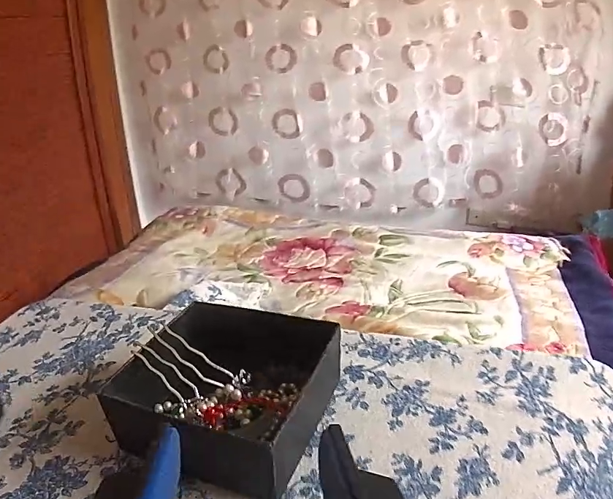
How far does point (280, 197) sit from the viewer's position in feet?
7.48

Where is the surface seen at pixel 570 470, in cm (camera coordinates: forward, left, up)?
(24.6, -19.0, -14.1)

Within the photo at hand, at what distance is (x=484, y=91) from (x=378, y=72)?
1.598ft

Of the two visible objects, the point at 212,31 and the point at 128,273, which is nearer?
the point at 128,273

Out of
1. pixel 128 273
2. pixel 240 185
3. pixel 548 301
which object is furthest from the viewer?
pixel 240 185

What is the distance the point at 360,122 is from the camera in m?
2.05

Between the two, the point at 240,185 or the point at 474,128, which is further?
the point at 240,185

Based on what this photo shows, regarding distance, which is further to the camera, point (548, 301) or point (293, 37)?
point (293, 37)

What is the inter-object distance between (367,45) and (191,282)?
4.602 feet

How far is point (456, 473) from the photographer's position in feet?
0.84

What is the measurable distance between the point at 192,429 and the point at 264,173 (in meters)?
2.07

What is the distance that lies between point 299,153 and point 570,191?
1332mm

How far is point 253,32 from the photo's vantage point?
1.98 m

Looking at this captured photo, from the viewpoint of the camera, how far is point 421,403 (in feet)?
1.06

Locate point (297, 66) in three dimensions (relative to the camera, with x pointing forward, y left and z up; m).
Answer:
(2.010, 0.021, 0.866)

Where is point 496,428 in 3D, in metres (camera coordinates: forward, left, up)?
(0.291, -0.143, -0.124)

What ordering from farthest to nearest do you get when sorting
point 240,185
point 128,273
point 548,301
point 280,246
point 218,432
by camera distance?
point 240,185, point 280,246, point 128,273, point 548,301, point 218,432

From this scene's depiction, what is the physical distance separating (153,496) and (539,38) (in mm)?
2195

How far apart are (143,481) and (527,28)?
2.19 meters

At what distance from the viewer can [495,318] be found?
3.114 ft

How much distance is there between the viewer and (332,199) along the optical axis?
222.4 cm

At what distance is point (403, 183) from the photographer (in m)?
2.12

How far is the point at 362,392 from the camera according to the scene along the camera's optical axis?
0.34 meters
